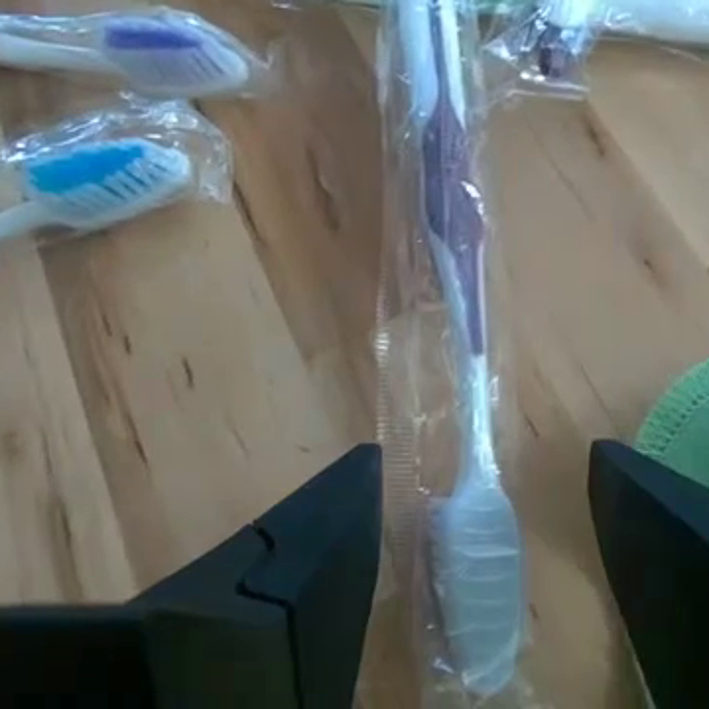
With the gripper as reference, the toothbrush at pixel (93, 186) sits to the left.
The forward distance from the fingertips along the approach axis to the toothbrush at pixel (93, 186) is 3.7 centimetres.
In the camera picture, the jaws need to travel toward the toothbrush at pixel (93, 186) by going up.
